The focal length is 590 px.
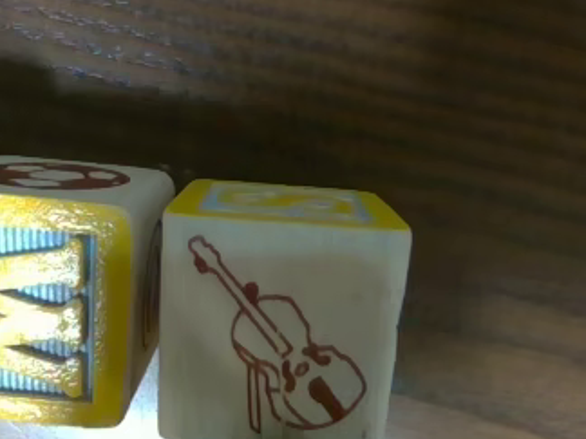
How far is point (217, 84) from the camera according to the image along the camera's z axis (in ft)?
0.31

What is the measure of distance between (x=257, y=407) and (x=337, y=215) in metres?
0.03

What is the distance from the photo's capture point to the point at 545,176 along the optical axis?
0.10 m

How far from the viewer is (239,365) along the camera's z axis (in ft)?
0.23

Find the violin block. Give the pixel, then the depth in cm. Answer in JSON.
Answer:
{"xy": [284, 318], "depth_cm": 7.0}

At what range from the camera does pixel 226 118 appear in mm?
95

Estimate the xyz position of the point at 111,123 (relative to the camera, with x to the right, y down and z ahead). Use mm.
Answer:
(-29, -15, 95)

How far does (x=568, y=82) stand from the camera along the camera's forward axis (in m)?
0.10

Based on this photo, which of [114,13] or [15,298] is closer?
[15,298]

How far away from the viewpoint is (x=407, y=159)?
97 millimetres

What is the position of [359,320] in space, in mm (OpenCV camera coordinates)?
(8, 12, 71)

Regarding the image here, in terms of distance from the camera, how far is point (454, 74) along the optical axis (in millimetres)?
95

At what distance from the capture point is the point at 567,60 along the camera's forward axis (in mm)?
95

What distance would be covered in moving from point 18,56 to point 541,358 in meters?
0.10

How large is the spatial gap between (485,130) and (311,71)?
0.03 meters

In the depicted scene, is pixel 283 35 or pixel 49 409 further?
pixel 283 35
